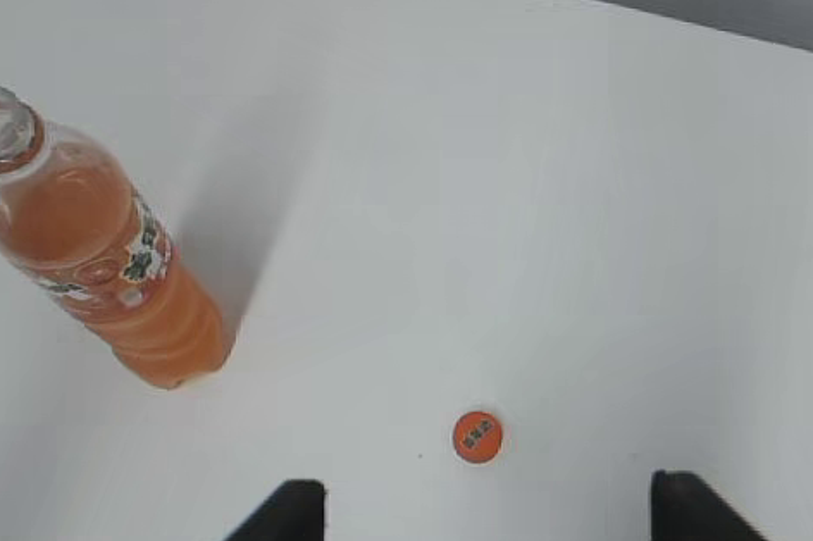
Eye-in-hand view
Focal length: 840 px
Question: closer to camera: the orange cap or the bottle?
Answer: The nearer one is the bottle.

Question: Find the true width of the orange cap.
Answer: roughly 29 mm

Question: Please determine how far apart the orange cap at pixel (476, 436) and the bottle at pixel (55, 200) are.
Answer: Just about 250 mm.

